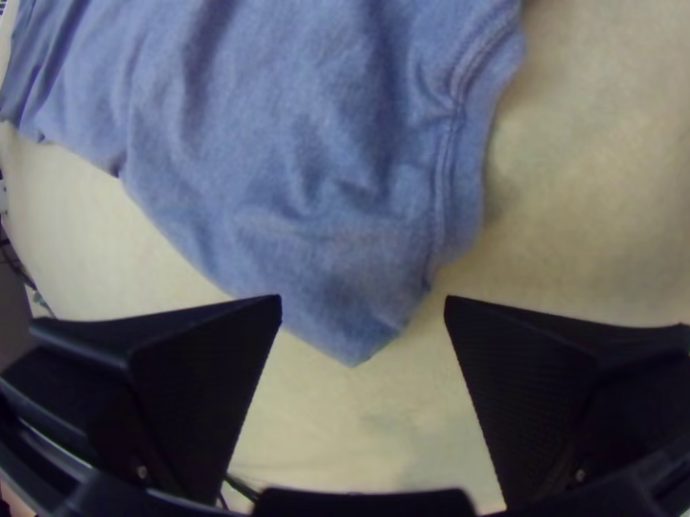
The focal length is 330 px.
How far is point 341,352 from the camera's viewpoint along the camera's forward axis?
0.15 metres

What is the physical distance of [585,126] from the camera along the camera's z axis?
0.10 metres

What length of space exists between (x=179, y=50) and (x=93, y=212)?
0.15 metres

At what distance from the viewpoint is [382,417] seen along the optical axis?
0.580 feet

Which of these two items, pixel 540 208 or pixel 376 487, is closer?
pixel 540 208

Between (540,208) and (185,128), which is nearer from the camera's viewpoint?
(540,208)

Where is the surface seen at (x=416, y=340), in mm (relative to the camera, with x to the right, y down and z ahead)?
(33, 40, 151)

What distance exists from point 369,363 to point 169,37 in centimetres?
20.1

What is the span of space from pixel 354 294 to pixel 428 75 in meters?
0.10

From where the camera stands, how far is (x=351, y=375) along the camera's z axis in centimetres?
17.1

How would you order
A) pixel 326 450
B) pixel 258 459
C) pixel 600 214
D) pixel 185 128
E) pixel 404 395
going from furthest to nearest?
pixel 258 459
pixel 326 450
pixel 404 395
pixel 185 128
pixel 600 214

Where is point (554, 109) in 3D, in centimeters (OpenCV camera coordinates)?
(8.1, -5.6, 9.9)

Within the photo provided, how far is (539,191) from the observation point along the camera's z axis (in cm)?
11.2

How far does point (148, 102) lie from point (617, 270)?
0.816 ft

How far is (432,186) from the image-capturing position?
0.12 metres

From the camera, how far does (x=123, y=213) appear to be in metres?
0.18

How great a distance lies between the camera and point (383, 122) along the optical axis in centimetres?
11.8

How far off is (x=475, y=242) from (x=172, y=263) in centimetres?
16.9

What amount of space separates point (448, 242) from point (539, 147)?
5.3 cm

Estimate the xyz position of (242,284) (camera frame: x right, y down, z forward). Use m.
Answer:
(-0.052, 0.014, 0.162)

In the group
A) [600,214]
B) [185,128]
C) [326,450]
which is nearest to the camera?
[600,214]

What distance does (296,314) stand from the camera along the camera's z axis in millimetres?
152

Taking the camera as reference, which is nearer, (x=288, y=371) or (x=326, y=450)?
(x=288, y=371)
